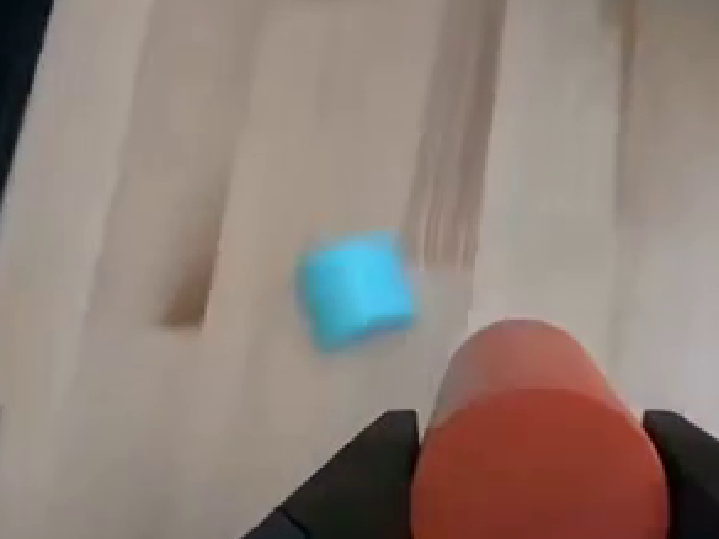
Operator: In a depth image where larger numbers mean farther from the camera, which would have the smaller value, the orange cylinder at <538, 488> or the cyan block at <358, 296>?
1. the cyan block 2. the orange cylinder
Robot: 2. the orange cylinder
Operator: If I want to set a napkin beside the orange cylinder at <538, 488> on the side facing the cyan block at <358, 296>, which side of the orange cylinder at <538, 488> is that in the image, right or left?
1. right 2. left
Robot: 2. left
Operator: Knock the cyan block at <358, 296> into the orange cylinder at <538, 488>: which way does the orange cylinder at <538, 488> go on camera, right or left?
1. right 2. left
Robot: 1. right
